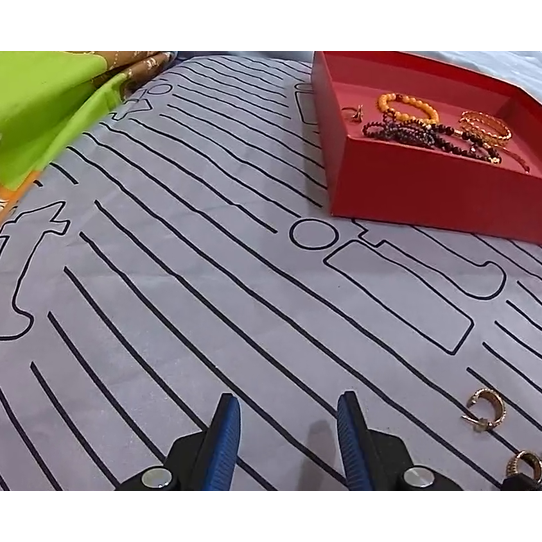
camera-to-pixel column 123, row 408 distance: 5.1 in.
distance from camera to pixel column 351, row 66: 14.1 in.
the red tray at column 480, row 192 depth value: 7.6 in.
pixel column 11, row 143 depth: 9.8 in.
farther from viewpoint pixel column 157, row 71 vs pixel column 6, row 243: Pixel column 157, row 71.
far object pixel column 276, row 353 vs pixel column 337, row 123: Pixel column 337, row 123.
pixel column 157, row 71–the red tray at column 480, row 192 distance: 15.0 in.
